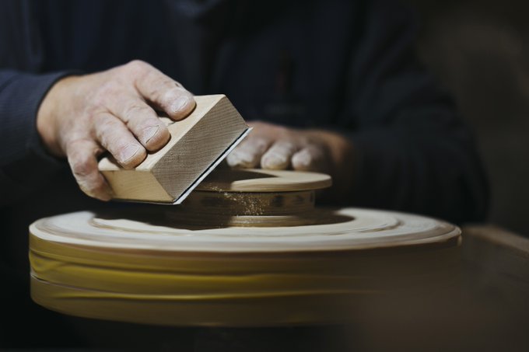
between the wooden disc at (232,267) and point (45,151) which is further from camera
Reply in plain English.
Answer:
Point (45,151), I'd say.
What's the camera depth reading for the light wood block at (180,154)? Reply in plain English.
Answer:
711 mm from the camera.
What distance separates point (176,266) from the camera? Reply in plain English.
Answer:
About 657 mm from the camera.
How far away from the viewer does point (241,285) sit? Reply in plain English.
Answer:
Somewhere near 659 mm.
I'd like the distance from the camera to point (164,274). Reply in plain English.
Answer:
Roughly 660 mm from the viewpoint.
